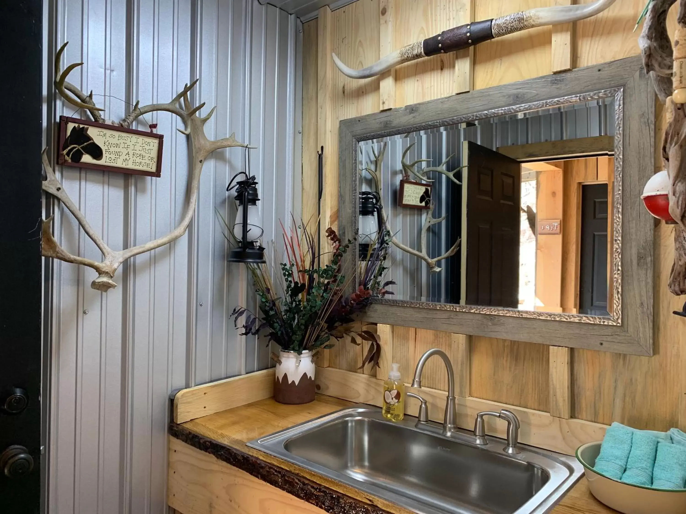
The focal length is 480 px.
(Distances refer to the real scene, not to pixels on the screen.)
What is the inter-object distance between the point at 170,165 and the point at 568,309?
1259 millimetres

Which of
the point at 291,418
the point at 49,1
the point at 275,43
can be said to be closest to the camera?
the point at 49,1

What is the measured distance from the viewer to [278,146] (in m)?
1.88

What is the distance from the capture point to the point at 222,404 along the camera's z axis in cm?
164

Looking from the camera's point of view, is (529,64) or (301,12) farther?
(301,12)

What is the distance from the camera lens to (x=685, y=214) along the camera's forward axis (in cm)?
75

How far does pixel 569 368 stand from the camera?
1318mm

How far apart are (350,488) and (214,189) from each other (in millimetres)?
1047

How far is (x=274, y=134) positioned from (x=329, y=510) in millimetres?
1326

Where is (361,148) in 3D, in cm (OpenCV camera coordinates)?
(7, -40, 177)

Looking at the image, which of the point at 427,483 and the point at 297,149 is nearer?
the point at 427,483

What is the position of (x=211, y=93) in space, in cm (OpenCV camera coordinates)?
(-45, -56, 164)

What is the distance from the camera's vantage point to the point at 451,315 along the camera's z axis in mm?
1519

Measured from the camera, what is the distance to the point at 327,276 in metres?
1.69

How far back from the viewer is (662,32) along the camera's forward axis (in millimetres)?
870

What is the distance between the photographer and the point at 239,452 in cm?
131

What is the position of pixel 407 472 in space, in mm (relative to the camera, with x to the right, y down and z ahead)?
(204, 682, 1516)

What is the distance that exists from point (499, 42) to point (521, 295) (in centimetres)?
77

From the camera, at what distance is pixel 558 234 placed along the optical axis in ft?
4.33

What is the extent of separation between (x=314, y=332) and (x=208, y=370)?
0.39 metres

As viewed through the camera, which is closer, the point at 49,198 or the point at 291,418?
the point at 49,198

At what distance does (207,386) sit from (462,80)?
1289 mm

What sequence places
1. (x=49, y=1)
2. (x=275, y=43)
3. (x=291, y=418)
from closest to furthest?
(x=49, y=1) → (x=291, y=418) → (x=275, y=43)
